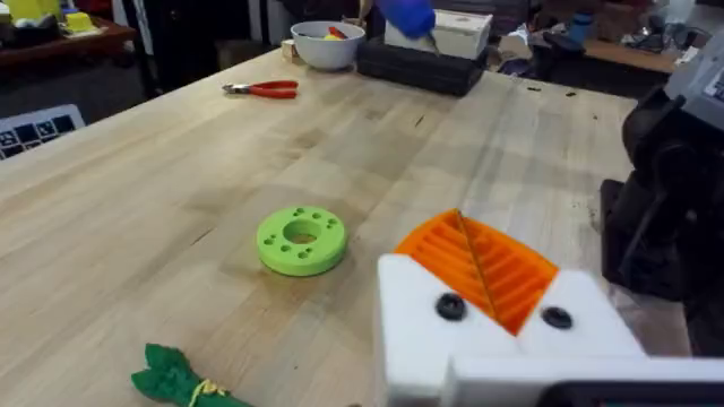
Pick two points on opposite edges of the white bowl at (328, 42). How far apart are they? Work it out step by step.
True size ~ 12.8 cm
Edges: (294, 45), (358, 45)
Apparent size = 358 - 294 = 64 px
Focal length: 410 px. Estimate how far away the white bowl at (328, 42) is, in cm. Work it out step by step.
Distance = focal length * true size / apparent size = 410 * 12.8 / 64 = 82.0 cm
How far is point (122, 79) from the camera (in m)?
3.186
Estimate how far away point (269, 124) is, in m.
0.645
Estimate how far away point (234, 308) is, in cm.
35.6
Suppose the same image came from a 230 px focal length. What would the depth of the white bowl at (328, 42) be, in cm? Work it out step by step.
Distance = focal length * true size / apparent size = 230 * 12.8 / 64 = 46.0 cm
